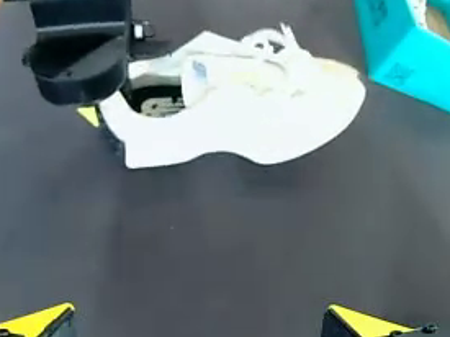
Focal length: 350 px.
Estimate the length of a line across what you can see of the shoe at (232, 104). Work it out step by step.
Physical span ~ 12.6 cm
Endpoints: (225, 36), (238, 156)
Span in pixels = sqrt((238 - 225)**2 + (156 - 36)**2) = 121 px
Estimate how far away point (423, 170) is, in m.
0.457
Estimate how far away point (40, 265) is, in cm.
34.0
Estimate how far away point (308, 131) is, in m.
0.343
